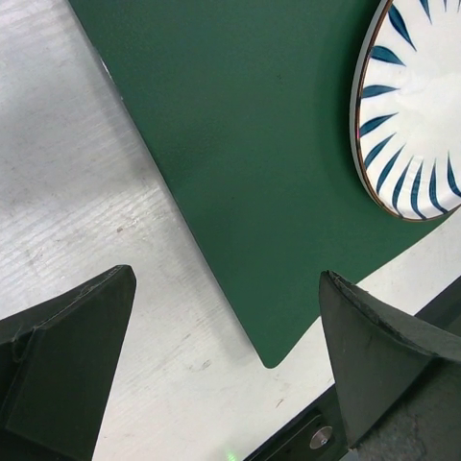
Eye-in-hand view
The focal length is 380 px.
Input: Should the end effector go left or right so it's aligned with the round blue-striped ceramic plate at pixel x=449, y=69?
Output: right
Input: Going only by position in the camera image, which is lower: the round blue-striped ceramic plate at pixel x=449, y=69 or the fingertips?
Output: the fingertips
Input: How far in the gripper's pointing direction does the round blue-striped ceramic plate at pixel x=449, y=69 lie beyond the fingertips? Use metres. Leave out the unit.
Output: 0.190
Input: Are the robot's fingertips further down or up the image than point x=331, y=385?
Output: up
